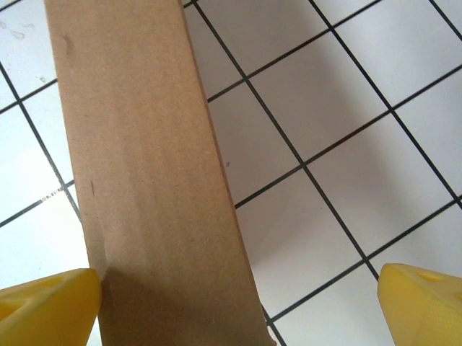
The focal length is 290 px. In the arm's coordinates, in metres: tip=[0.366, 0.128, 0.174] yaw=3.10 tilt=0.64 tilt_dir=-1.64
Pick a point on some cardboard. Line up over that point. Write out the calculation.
Cardboard: at (166, 249)
Going straight down, the gripper lands at: (237, 281)
Offset right in the image: about -0.023 m
Offset up in the image: about 0.010 m
Image right, in the arm's axes = (cos(yaw), sin(yaw)) = (cos(3.10), sin(3.10)) = (-0.999, 0.042)
Image up, in the arm's axes = (-sin(yaw), cos(yaw)) = (-0.042, -0.999)
Move = offset right * image right + offset up * image up = -0.023 * (-0.999, 0.042) + 0.010 * (-0.042, -0.999) = (0.023, -0.011) m
Goal = tip + move = (0.366, 0.128) + (0.023, -0.011) = (0.389, 0.117) m
Length of the move = sqrt(0.023^2 + (-0.011)^2) = 0.025 m
Lined up already (within 0.02 m)? 0.025 >= 0.02, so no
